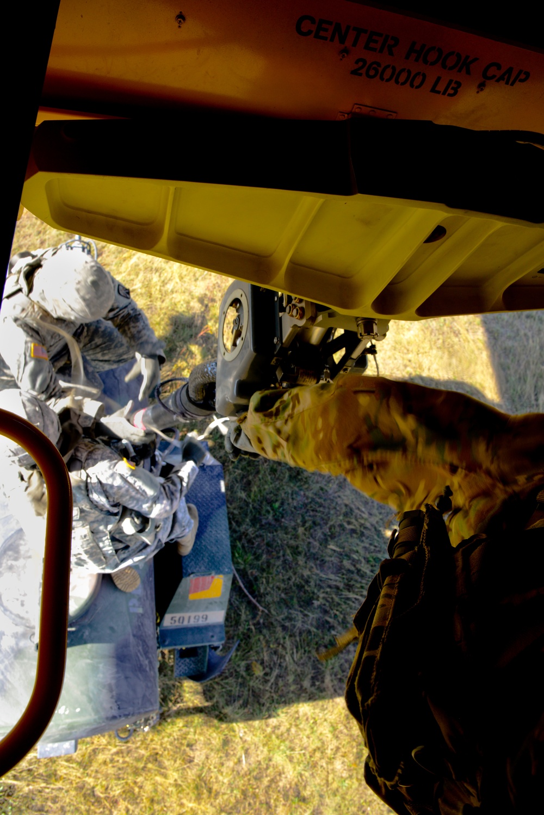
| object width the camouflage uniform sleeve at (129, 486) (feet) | 0.5 |
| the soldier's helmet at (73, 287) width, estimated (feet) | 0.8 |
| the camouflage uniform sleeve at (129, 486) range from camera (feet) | 6.1 |
